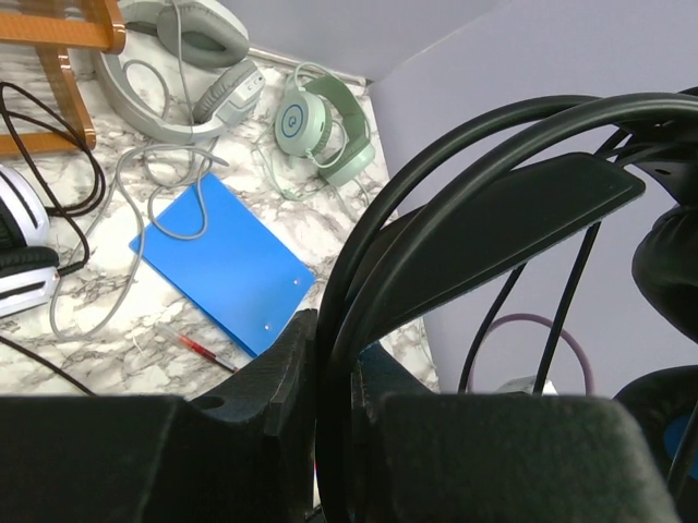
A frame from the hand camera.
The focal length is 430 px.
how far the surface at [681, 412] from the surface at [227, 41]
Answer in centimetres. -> Somewhere around 62 centimetres.
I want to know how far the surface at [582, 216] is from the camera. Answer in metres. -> About 0.10 metres.
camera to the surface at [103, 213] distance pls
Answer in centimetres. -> Approximately 49 centimetres.
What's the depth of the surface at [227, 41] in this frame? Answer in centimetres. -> Around 58 centimetres.
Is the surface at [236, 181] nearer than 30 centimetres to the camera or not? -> No
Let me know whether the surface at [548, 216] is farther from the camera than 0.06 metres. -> Yes
